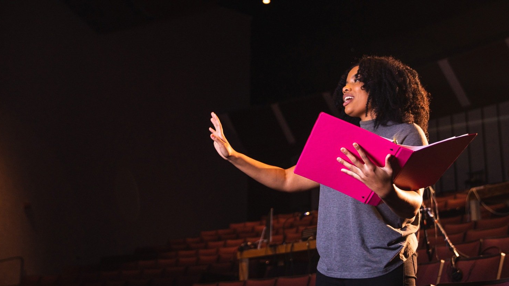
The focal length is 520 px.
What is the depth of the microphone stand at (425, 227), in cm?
285.0
